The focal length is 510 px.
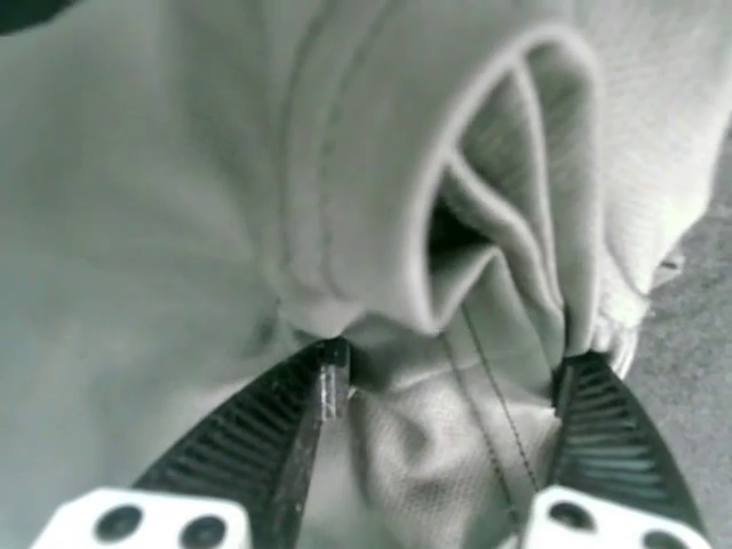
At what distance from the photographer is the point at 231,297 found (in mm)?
135

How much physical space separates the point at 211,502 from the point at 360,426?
0.06 metres

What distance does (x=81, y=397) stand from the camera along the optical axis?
0.14 meters

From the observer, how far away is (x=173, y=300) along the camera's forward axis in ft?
0.44

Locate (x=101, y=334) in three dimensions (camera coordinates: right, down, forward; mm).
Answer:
(-72, 15, 135)

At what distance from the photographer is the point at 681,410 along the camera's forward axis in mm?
142

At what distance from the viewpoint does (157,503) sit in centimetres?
7.5

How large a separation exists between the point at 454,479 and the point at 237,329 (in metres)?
0.07

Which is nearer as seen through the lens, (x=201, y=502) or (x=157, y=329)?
(x=201, y=502)

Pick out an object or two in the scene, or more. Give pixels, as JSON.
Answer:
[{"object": "shirt", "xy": [344, 172]}]

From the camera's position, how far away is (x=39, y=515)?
141 millimetres

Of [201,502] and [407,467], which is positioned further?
[407,467]

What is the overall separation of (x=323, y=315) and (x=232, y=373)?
31mm

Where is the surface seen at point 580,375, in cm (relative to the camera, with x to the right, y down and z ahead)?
(4.2, 2.1, 10.7)

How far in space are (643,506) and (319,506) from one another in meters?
0.09

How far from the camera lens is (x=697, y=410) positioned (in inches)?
5.58

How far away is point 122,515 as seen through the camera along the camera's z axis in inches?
2.95
